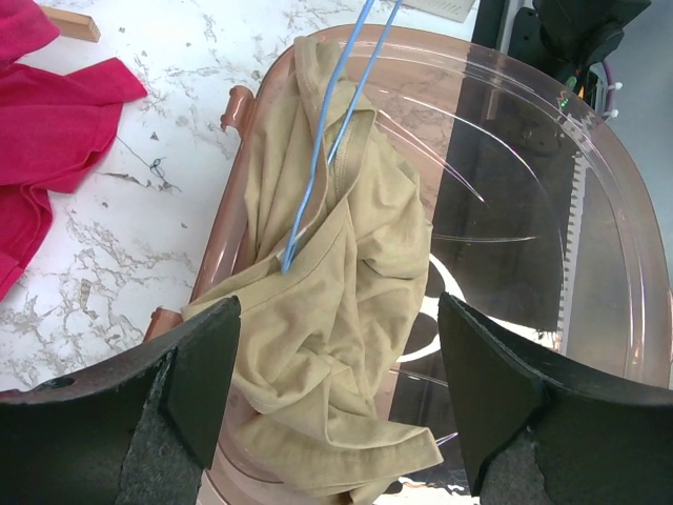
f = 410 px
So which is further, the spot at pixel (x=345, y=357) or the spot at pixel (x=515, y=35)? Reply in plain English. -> As for the spot at pixel (x=345, y=357) and the spot at pixel (x=515, y=35), the farther away is the spot at pixel (x=515, y=35).
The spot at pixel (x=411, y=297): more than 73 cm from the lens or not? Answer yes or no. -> no
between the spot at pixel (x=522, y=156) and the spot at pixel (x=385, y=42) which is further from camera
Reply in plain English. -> Between the spot at pixel (x=385, y=42) and the spot at pixel (x=522, y=156), the one that lies farther from the camera is the spot at pixel (x=522, y=156).
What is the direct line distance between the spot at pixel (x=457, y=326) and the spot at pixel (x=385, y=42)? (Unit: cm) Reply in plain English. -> The spot at pixel (x=457, y=326) and the spot at pixel (x=385, y=42) sit about 31.8 cm from each other.
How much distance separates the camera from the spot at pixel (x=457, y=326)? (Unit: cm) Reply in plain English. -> The spot at pixel (x=457, y=326) has a depth from the camera of 12.3 cm.
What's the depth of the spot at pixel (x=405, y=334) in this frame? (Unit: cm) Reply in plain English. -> Relative to the camera, the spot at pixel (x=405, y=334) sits at a depth of 38.0 cm.
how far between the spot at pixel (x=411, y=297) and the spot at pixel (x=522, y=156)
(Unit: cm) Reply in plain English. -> The vector from the spot at pixel (x=411, y=297) to the spot at pixel (x=522, y=156) has a length of 20.5 cm.
